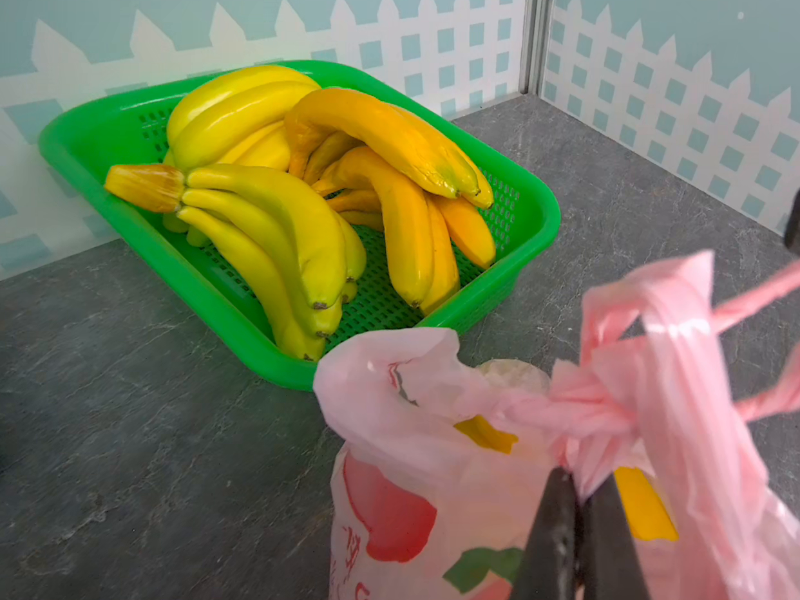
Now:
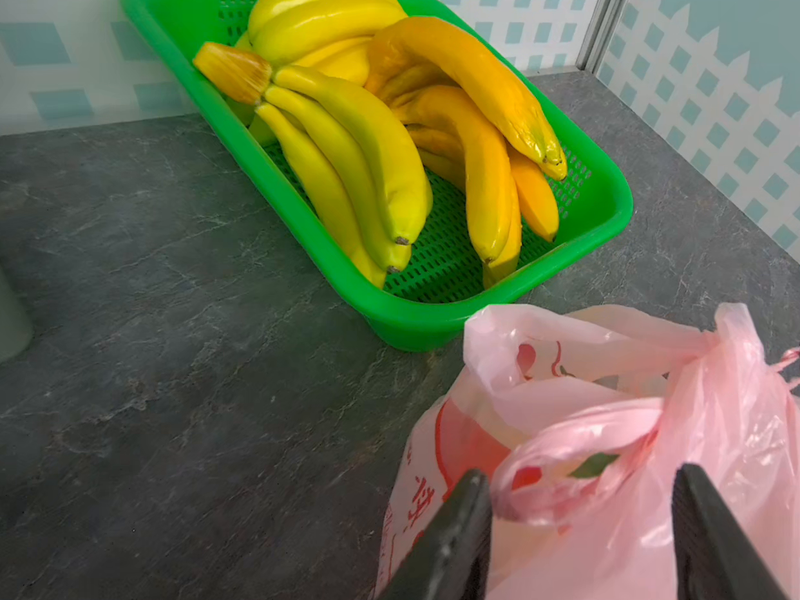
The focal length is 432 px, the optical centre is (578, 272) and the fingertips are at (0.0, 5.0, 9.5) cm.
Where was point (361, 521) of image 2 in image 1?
[321, 585]
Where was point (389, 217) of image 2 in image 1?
[305, 287]
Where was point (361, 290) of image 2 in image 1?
[273, 364]
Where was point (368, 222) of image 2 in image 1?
[295, 294]
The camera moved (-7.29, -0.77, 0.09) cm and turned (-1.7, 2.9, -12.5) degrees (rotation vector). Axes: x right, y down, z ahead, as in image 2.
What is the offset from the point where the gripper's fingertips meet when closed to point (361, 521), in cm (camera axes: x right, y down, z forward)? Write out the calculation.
In image 1: (321, 585)
Lens distortion: small
Corrected for the turn = (321, 585) rotated by (1.7, -2.9, 12.5) degrees = (234, 511)
Parallax in x = 234 - 361 = -127 px
Pixels from centre = 234 - 578 = -344 px
Depth = (focal length × move right - pixels from centre × move ahead) / parallax = (432 × (-7.29) - (-344) × 0.09) / (-127) = (-3149.28 - (-30.96)) / (-127) = -3118.32 / (-127) = 24.6 cm
Right of the camera ≈ -12.4 cm
Down from the camera ≈ 13.3 cm
From the fingertips = (right, down, depth) - fingertips = (-12.4, 13.3, 24.6) - (0.0, 5.0, 9.5) = (-12.4, 8.3, 15.1) cm
Between the fingers? no
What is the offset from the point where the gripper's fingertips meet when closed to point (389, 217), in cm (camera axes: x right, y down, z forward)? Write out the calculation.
In image 1: (305, 287)
Lens distortion: small
Corrected for the turn = (305, 287) rotated by (1.7, -2.9, 12.5) degrees = (278, 211)
Parallax in x = 278 - 389 = -111 px
Pixels from centre = 278 - 578 = -300 px
Depth = (focal length × move right - pixels from centre × move ahead) / parallax = (432 × (-7.29) - (-300) × 0.09) / (-111) = (-3149.28 - (-27)) / (-111) = -3122.28 / (-111) = 28.1 cm
Right of the camera ≈ -12.4 cm
Down from the camera ≈ -3.3 cm
From the fingertips = (right, down, depth) - fingertips = (-12.4, -3.3, 28.1) - (0.0, 5.0, 9.5) = (-12.4, -8.3, 18.6) cm
Between the fingers? no
